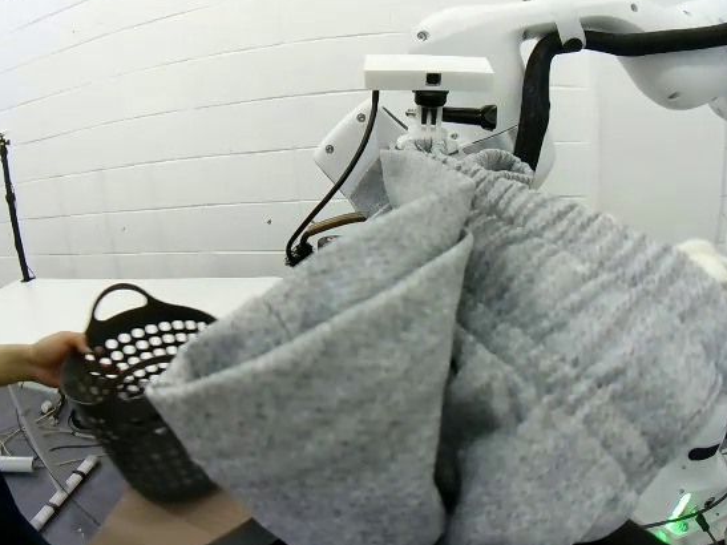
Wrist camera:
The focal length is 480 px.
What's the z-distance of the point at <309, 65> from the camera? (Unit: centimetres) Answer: 152.1 cm.
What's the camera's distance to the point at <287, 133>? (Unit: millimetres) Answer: 1602 mm.
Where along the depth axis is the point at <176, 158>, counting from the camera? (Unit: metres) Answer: 1.670 m.
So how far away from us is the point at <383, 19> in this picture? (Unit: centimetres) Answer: 144.6 cm.
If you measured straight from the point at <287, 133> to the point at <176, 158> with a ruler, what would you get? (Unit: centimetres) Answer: 44.8 cm.
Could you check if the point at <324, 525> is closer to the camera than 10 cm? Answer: Yes.
